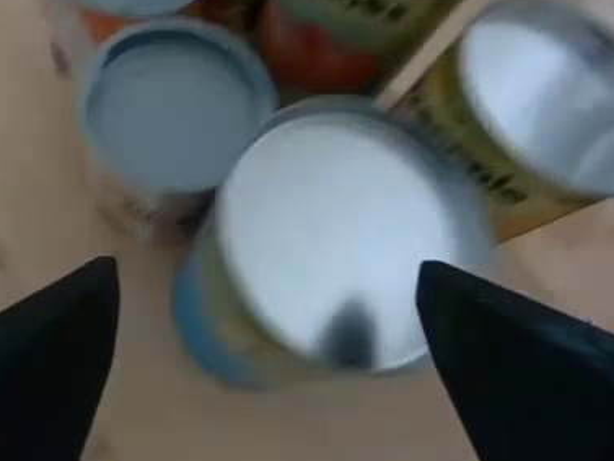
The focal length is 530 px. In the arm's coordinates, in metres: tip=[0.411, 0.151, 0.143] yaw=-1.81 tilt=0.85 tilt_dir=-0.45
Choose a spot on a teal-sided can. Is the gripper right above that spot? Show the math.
Teal-sided can: pixel (346, 206)
Where the gripper would land: (277, 292)
Error right in the image ~ 0.016 m
Error up in the image ~ 0.021 m
Image right, in the arm's axes = (cos(yaw), sin(yaw)) = (cos(-1.81), sin(-1.81)) = (-0.237, -0.972)
Image up, in the arm's axes = (-sin(yaw), cos(yaw)) = (0.972, -0.237)
Move = error right * image right + error up * image up = 0.016 * (-0.237, -0.972) + 0.021 * (0.972, -0.237) = (0.017, -0.021) m
Target = tip + move = (0.411, 0.151) + (0.017, -0.021) = (0.428, 0.130) m
Length of the move = sqrt(0.017**2 + (-0.021)**2) = 0.027 m
Lined up (within 0.02 m)? 0.027 >= 0.02, so no
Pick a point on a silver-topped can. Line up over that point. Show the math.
Silver-topped can: pixel (538, 96)
Where the gripper would land: (277, 292)
Error right in the image ~ 0.079 m
Error up in the image ~ 0.061 m
Image right, in the arm's axes = (cos(yaw), sin(yaw)) = (cos(-1.81), sin(-1.81)) = (-0.237, -0.972)
Image up, in the arm's axes = (-sin(yaw), cos(yaw)) = (0.972, -0.237)
Move = error right * image right + error up * image up = 0.079 * (-0.237, -0.972) + 0.061 * (0.972, -0.237) = (0.041, -0.091) m
Target = tip + move = (0.411, 0.151) + (0.041, -0.091) = (0.452, 0.060) m
Length of the move = sqrt(0.041**2 + (-0.091)**2) = 0.100 m
Lined up before moving (within 0.02 m)? 0.100 >= 0.02, so no
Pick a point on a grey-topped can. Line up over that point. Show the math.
Grey-topped can: pixel (179, 96)
Where the gripper would land: (277, 292)
Error right in the image ~ -0.019 m
Error up in the image ~ 0.077 m
Image right, in the arm's axes = (cos(yaw), sin(yaw)) = (cos(-1.81), sin(-1.81)) = (-0.237, -0.972)
Image up, in the arm's axes = (-sin(yaw), cos(yaw)) = (0.972, -0.237)
Move = error right * image right + error up * image up = -0.019 * (-0.237, -0.972) + 0.077 * (0.972, -0.237) = (0.079, 0.000) m
Target = tip + move = (0.411, 0.151) + (0.079, 0.000) = (0.490, 0.151) m
Length of the move = sqrt(0.079**2 + 0.000**2) = 0.079 m
Lined up before moving (within 0.02 m)? 0.079 >= 0.02, so no
